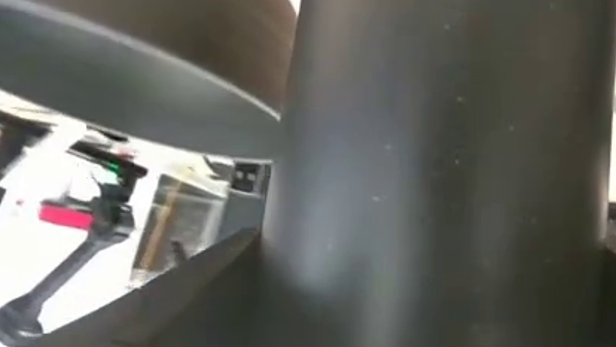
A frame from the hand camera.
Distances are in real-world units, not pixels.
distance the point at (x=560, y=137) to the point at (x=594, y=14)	23 millimetres.
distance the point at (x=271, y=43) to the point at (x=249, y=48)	13 millimetres.
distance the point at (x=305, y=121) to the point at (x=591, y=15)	53 millimetres.
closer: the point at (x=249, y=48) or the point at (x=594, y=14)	The point at (x=594, y=14).
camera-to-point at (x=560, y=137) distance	75 millimetres.
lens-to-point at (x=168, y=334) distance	67 millimetres.
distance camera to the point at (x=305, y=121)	88 millimetres.
